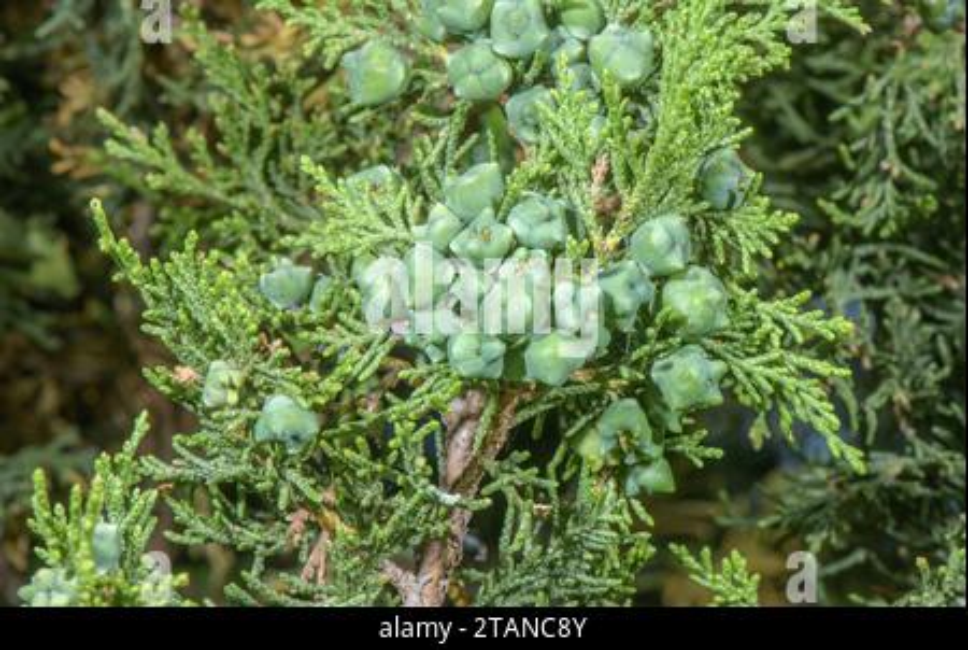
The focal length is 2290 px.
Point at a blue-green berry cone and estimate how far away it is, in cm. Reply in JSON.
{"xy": [689, 379], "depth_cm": 36.4}
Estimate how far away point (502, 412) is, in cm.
37.6
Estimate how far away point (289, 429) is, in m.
0.366
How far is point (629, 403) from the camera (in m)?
0.374
